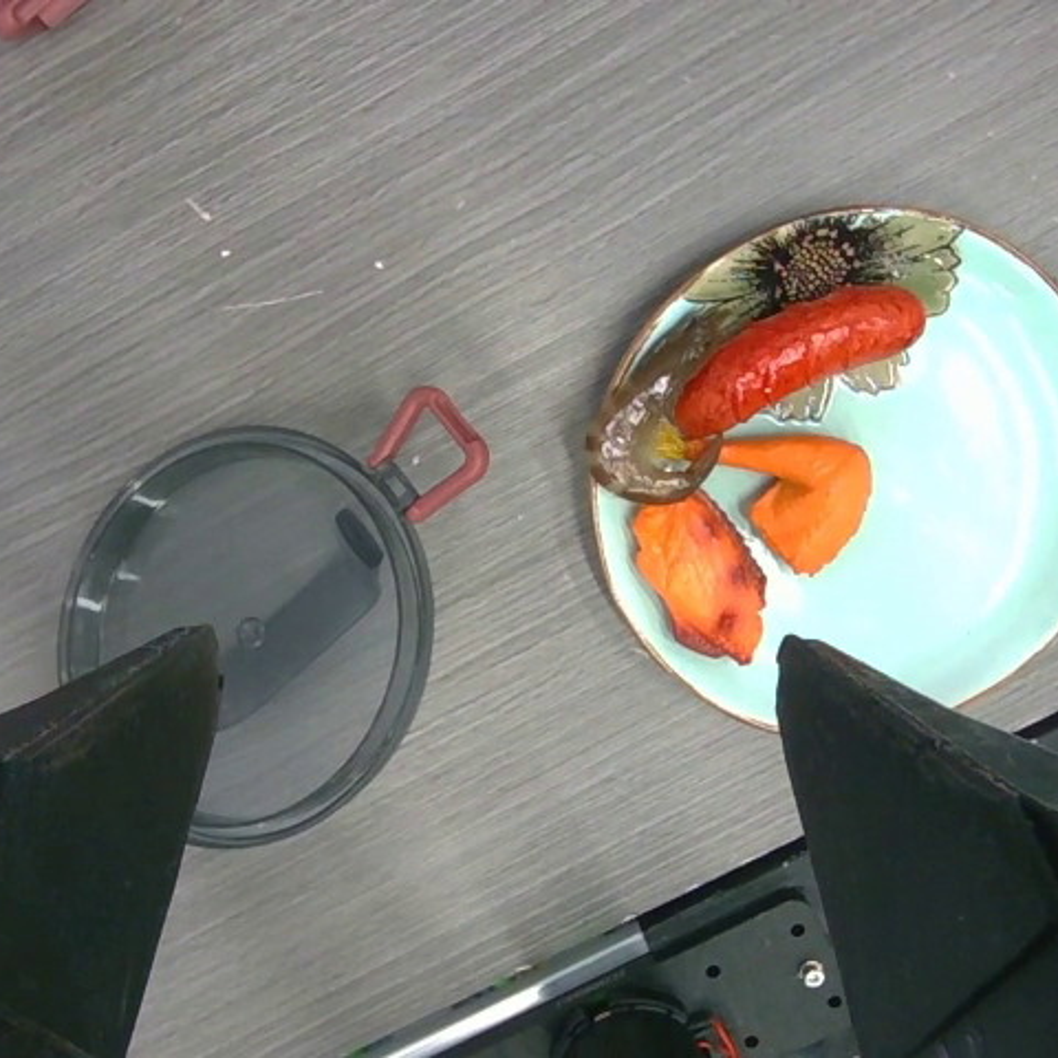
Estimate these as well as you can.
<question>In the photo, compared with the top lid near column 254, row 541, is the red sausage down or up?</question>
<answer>up</answer>
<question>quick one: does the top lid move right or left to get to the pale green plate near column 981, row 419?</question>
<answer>right</answer>
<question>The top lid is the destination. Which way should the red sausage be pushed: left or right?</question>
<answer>left</answer>
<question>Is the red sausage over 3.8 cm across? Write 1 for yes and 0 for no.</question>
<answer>0</answer>
